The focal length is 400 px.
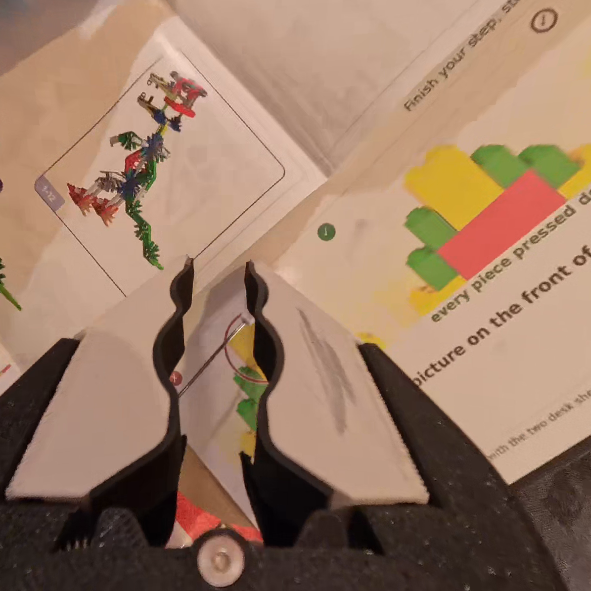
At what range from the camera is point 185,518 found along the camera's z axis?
17.0 centimetres

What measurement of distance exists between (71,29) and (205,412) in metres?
0.162

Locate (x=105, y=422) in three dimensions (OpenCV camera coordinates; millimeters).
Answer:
(-36, 24, 68)

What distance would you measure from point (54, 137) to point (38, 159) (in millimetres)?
11

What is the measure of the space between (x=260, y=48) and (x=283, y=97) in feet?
0.064

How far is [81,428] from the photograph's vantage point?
0.066 metres

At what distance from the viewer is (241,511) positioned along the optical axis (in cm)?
16.4

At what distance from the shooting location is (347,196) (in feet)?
0.491

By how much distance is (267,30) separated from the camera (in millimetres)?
148

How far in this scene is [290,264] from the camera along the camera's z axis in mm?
154

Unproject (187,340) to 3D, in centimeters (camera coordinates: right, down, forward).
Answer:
(-4.8, 1.9, 16.1)

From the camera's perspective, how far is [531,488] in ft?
4.622

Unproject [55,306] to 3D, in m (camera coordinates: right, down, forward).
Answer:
(-0.099, 0.005, 0.146)

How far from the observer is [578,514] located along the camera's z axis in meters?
1.435

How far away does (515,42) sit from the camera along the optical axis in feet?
0.459

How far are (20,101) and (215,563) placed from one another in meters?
0.179
